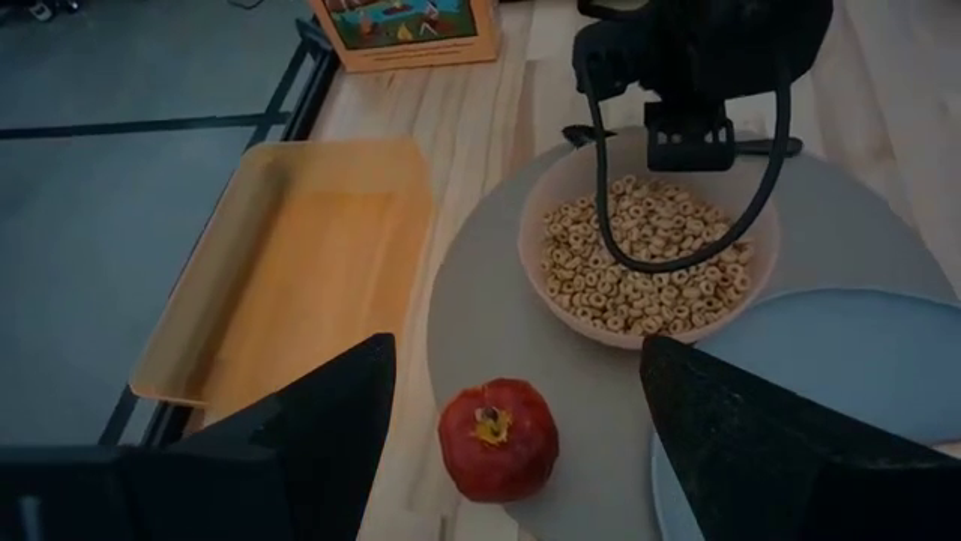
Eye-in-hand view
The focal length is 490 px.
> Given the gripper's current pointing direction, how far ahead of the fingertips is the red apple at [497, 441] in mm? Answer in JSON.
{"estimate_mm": 124}
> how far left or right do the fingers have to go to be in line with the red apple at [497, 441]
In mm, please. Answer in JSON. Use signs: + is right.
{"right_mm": -3}
